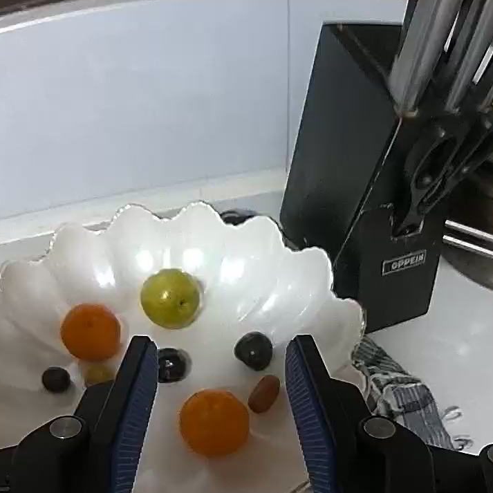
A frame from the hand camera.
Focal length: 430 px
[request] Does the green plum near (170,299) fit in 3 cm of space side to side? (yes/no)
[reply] No
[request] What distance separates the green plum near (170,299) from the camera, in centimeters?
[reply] It's 32.7 cm away.
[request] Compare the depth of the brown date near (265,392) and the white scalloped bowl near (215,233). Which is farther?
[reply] The white scalloped bowl is further.
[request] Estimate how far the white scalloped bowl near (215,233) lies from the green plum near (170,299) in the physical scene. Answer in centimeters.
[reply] Estimated: 7.8 cm.
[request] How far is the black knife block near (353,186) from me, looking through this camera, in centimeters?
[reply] Somewhere near 27.7 cm.
